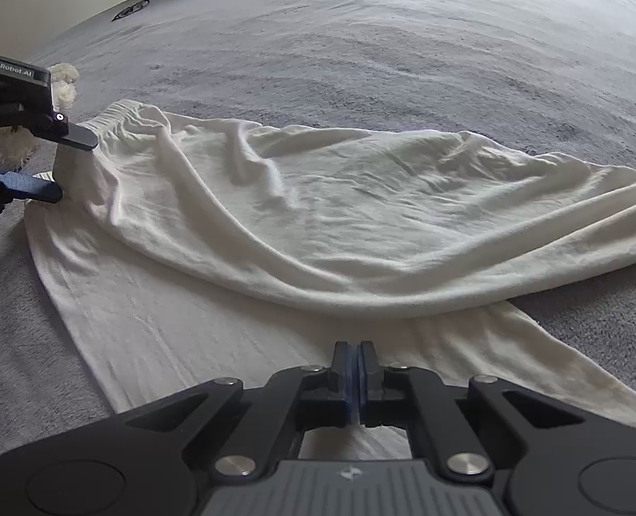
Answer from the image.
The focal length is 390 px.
the spot at pixel (175, 53) observed depth (millimeters) ... 459
the spot at pixel (217, 327) camera distance (millimeters) ... 182
farther target (the spot at pixel (614, 493), the spot at pixel (593, 275)) ... spot at pixel (593, 275)
the spot at pixel (429, 390) depth value (millimeters) ... 85
nearer to lens (the spot at pixel (376, 306) / the spot at pixel (587, 189)) ... spot at pixel (376, 306)
range the spot at pixel (587, 189) to the spot at pixel (175, 53) (millimeters) ... 503
estimated 3D distance, the spot at pixel (429, 390) to the spot at pixel (593, 275) (millimeters) ... 154
